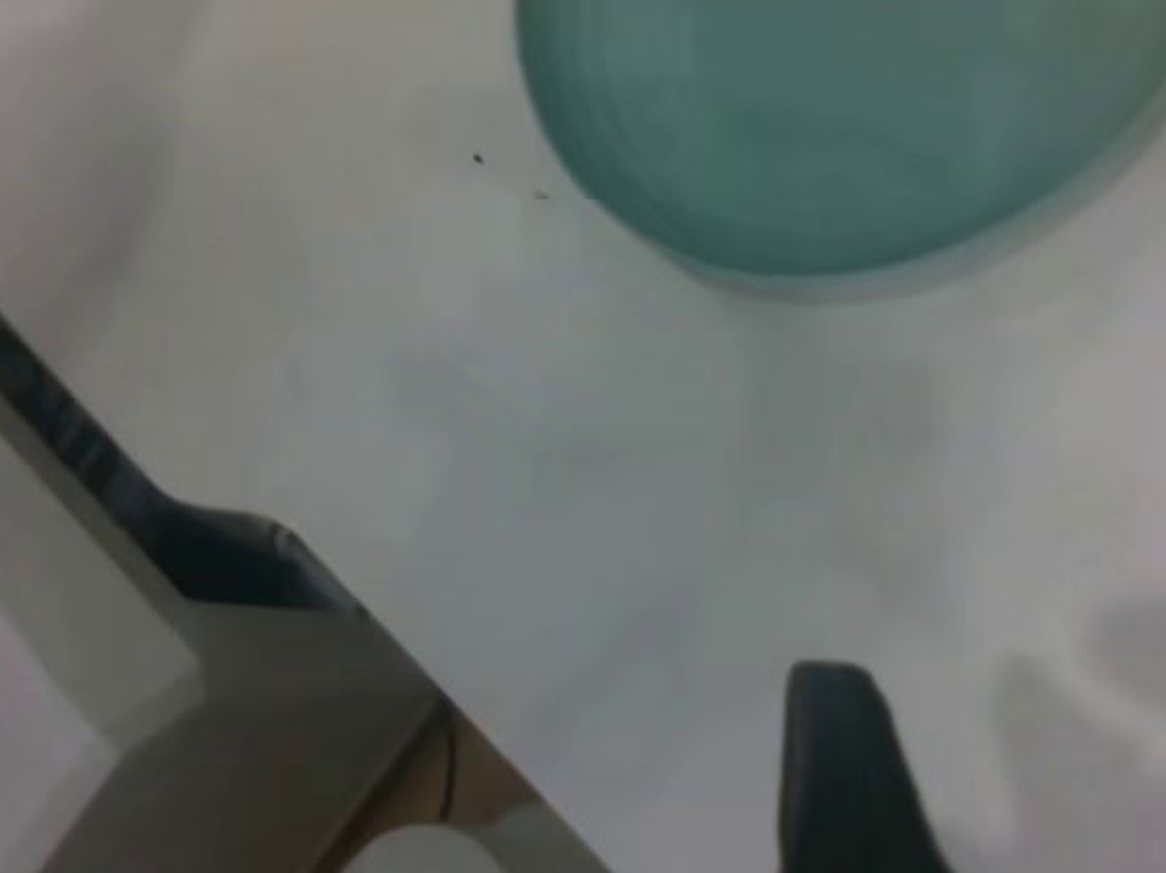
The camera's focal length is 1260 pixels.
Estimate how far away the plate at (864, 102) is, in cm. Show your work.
True size ≈ 17.2 cm
Edge pixels: (538, 115), (1162, 115)
Size in the image = 1162 - 538 = 624 px
Depth = focal length · true size / size in the image = 1260 · 17.2 / 624 = 34.7 cm
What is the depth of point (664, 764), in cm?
35.8
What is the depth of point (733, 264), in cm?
36.0
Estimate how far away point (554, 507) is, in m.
0.387
